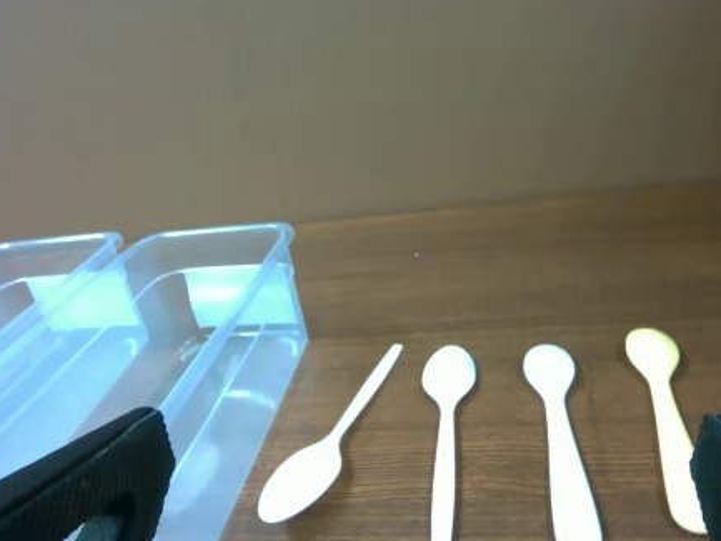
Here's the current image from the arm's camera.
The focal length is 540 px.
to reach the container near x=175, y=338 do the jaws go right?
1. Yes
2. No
2
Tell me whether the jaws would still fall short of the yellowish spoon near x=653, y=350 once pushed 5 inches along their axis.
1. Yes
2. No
1
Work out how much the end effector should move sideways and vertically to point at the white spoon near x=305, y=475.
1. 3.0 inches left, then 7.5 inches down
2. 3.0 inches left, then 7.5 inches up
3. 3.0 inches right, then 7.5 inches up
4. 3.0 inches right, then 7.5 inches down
1
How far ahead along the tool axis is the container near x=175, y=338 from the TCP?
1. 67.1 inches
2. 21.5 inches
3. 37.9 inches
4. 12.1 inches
4
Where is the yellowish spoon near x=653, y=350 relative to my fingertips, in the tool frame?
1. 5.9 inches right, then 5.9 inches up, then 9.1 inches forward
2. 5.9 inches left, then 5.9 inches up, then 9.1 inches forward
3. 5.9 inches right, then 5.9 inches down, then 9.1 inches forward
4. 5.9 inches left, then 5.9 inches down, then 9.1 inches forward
3
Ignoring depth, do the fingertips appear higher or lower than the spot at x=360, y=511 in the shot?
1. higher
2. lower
1
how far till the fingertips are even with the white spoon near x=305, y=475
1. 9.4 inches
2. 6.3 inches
2
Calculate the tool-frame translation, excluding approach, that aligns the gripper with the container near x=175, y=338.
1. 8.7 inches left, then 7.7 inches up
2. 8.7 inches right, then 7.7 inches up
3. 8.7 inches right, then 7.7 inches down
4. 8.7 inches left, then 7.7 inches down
4
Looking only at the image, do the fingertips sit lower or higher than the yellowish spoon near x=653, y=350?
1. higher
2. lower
2
